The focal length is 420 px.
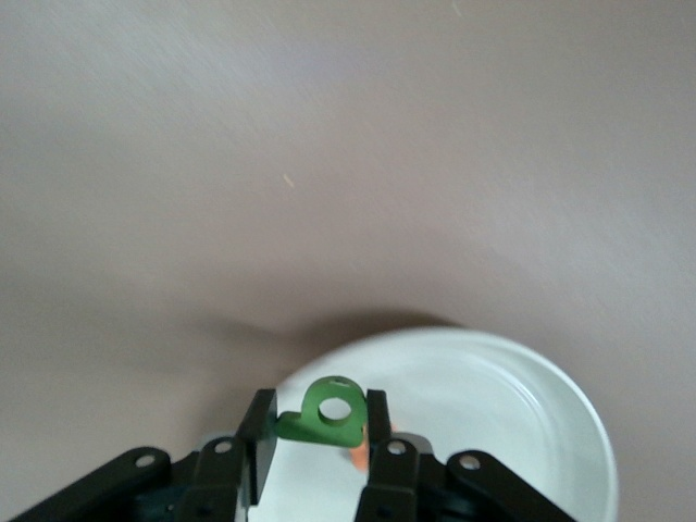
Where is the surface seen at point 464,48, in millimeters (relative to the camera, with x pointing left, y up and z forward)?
(-52, 98, 190)

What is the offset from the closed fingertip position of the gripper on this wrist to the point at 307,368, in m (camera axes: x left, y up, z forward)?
(0.009, 0.011, 0.032)

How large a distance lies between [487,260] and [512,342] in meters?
0.041

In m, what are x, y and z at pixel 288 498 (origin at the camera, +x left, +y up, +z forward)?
(0.031, -0.118, 0.210)

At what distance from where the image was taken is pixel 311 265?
0.646ft

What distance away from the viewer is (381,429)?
0.129 meters

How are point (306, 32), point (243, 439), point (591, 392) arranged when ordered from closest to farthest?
point (243, 439), point (306, 32), point (591, 392)

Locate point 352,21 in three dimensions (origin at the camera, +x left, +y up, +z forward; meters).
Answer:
(-0.001, 0.106, 0.183)

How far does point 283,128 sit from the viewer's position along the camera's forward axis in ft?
0.612

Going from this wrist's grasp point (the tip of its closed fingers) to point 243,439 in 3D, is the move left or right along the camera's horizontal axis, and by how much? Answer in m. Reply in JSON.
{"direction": "left", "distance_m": 0.021}

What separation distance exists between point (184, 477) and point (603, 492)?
209mm

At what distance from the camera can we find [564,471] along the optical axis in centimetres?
22.0

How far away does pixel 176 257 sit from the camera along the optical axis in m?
0.190

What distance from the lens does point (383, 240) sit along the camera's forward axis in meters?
0.199

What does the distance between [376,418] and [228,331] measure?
92mm

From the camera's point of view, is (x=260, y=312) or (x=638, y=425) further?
(x=638, y=425)

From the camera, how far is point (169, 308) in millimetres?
193

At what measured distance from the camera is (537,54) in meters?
0.195

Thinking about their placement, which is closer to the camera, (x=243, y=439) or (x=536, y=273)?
(x=243, y=439)

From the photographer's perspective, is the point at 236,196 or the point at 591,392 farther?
the point at 591,392

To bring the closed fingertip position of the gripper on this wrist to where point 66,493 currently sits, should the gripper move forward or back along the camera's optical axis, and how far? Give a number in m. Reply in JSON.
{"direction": "back", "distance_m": 0.065}

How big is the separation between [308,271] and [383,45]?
0.351 ft

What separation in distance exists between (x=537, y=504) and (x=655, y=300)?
18.0 centimetres

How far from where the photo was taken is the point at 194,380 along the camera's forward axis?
199 millimetres

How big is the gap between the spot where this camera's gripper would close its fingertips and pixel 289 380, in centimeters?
3.5

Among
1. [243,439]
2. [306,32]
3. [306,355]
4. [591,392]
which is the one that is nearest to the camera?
[243,439]

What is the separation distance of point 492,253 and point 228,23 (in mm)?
158
